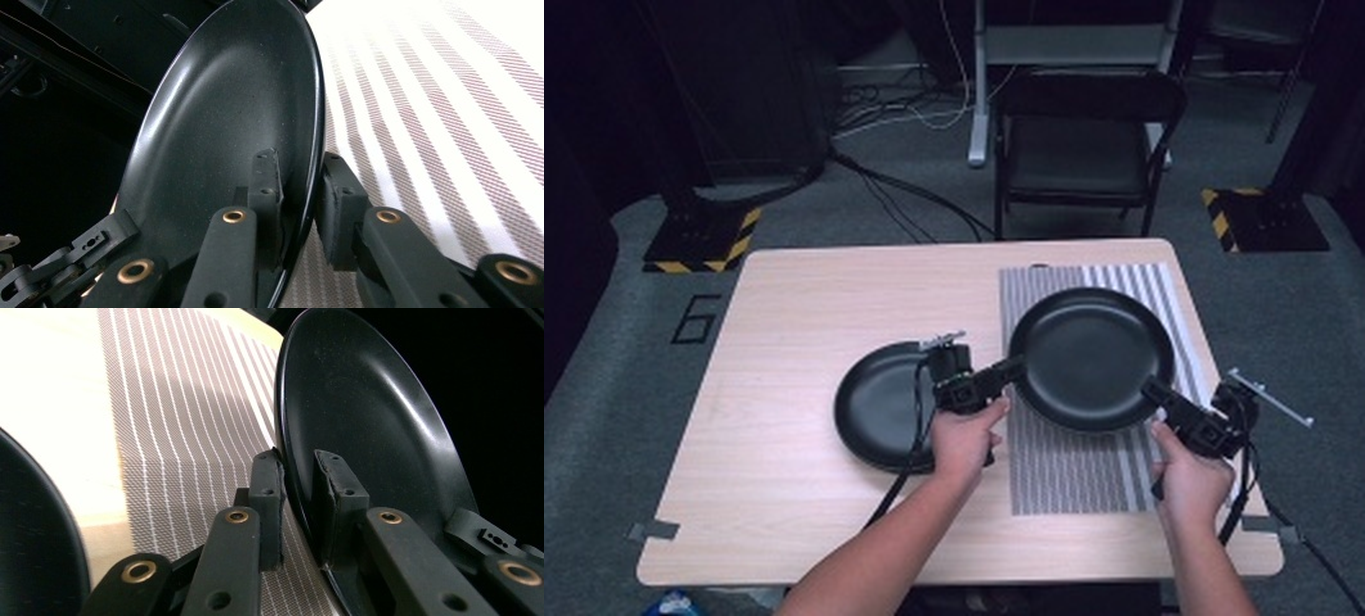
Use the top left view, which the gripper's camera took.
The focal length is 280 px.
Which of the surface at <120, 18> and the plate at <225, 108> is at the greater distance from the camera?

The surface at <120, 18>.

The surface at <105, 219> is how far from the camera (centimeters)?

20.6 centimeters.

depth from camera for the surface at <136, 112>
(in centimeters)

163.9 centimeters.

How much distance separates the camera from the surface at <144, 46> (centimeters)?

158.8 centimeters.

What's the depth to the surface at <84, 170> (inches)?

58.9 inches.

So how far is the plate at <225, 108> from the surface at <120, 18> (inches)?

65.7 inches.

